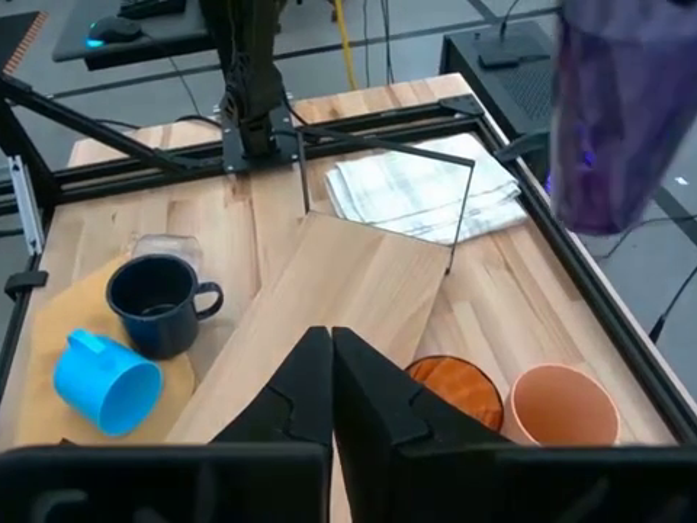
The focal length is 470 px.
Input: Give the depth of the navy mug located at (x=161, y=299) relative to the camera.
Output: 0.592m
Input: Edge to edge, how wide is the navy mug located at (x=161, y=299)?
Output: 0.093m
